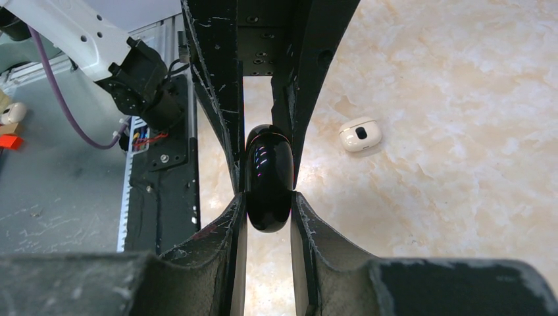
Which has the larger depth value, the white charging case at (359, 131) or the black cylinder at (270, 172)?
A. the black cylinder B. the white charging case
B. the white charging case
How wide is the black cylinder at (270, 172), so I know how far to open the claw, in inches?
0.9 in
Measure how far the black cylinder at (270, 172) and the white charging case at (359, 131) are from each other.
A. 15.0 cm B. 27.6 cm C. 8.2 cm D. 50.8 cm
B. 27.6 cm
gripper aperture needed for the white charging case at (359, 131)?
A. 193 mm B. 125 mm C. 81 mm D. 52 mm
D. 52 mm
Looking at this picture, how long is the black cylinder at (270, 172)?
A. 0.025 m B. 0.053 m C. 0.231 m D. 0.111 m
B. 0.053 m
